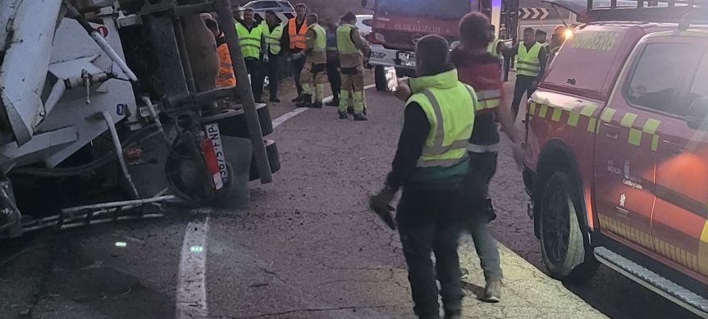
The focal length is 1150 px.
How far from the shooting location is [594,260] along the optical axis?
291 inches

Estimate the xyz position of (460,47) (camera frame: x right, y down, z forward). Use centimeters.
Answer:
(74, -77, 790)

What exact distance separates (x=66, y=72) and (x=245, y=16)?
1308 centimetres

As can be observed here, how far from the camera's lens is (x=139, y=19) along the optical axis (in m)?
9.36

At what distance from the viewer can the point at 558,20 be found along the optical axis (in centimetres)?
4640

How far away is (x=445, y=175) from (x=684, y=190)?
1.31 m

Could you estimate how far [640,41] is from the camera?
23.5ft

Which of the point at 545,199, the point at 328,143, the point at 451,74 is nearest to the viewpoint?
the point at 451,74

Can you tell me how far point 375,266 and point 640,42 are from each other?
7.91 ft

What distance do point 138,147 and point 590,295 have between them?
157 inches

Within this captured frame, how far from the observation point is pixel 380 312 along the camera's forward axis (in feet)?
22.5

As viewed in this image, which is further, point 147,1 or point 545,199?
point 147,1

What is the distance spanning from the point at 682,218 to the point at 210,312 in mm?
2734

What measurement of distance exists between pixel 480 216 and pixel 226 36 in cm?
319

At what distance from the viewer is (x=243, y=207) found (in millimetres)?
10228

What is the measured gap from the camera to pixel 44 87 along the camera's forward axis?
26.1 ft

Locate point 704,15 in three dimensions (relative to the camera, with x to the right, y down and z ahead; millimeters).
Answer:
(2228, -921, 7128)

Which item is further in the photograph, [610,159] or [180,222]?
[180,222]

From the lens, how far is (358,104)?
18.6 meters

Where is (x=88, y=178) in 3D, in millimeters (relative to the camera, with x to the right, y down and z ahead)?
(-2233, 159, 10044)

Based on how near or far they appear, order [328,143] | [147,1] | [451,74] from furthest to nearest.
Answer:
[328,143], [147,1], [451,74]

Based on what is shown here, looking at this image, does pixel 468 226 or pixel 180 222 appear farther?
pixel 180 222

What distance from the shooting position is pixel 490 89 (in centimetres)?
795
